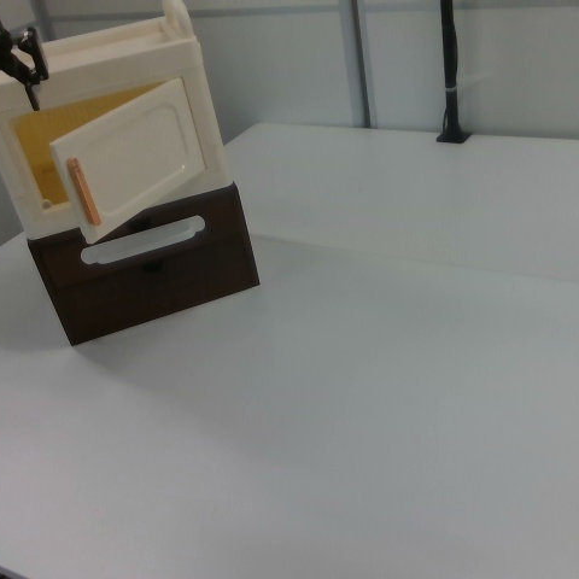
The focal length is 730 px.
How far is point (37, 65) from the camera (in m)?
0.911
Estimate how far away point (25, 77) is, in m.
0.919
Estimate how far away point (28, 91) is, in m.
0.935
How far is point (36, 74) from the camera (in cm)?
91.9
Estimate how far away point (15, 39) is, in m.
0.885
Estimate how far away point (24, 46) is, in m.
0.895
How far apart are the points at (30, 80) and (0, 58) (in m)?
0.045
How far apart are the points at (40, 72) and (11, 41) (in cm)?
4.9
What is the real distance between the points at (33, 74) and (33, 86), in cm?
1.5
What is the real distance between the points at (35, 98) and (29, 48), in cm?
7.6
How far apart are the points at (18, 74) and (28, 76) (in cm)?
1.4
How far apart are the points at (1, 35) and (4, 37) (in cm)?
0.4
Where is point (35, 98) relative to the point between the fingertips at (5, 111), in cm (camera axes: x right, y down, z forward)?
4.3, -1.5, -0.9
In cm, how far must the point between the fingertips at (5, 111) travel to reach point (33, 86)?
6.2
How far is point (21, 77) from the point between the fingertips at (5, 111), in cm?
6.6
